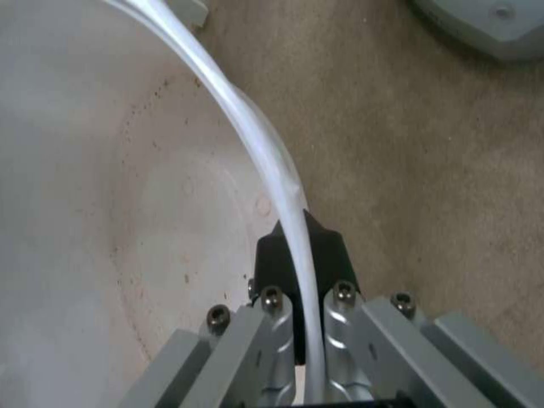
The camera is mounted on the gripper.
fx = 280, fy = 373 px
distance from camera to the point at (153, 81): 18.6 centimeters
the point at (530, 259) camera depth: 51.2 centimeters
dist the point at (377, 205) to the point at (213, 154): 52.7 centimeters
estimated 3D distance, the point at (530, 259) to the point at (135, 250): 66.0 centimeters
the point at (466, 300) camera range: 55.9 centimeters
